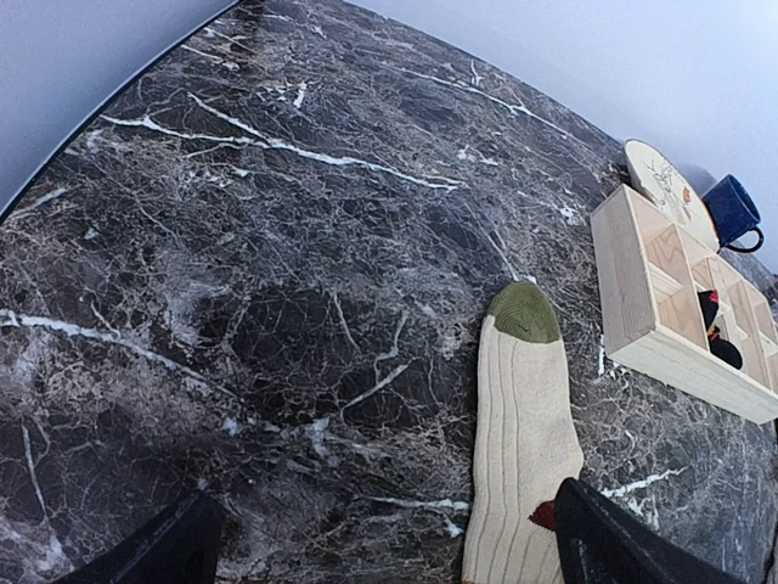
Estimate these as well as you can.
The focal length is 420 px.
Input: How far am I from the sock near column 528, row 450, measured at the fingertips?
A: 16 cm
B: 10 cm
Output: A: 16 cm
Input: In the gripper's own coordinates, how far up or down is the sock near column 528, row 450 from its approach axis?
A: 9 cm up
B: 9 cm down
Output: B: 9 cm down
